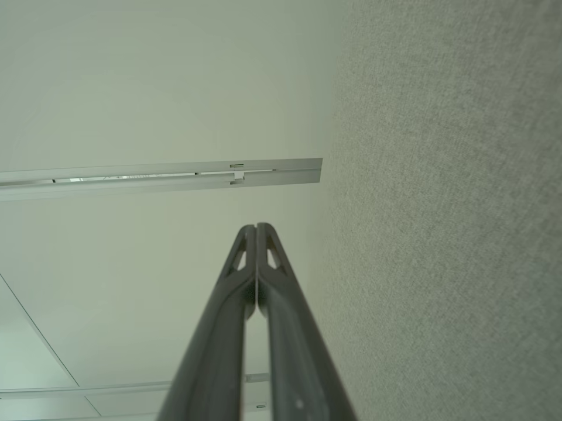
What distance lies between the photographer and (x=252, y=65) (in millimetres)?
614

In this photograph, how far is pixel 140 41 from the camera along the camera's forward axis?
550 millimetres

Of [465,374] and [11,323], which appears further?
[11,323]

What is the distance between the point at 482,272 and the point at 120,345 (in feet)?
4.00

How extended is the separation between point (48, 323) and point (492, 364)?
4.051 feet

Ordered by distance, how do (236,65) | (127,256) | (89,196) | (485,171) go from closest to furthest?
(485,171)
(236,65)
(89,196)
(127,256)

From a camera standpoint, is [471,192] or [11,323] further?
[11,323]

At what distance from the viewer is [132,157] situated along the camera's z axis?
0.67 m

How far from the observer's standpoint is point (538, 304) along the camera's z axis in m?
0.14

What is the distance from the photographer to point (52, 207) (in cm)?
69.9

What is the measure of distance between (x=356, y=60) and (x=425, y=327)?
0.818 ft

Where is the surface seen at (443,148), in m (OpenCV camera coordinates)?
(0.097, -0.037, 0.185)

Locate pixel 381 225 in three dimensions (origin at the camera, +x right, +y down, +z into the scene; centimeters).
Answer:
(8.3, 1.3, 25.4)

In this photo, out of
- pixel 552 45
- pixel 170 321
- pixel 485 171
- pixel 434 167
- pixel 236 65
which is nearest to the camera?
pixel 552 45

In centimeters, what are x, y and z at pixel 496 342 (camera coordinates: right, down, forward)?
(10.8, 6.7, 15.5)

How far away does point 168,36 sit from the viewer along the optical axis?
555mm

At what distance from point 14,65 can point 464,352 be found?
0.84 meters

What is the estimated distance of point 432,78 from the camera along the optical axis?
0.19m

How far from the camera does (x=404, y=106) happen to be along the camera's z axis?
8.71 inches

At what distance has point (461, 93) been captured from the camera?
170 mm

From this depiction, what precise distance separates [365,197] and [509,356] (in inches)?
6.42

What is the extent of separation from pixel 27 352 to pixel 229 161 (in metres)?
1.06

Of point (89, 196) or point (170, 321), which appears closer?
point (89, 196)
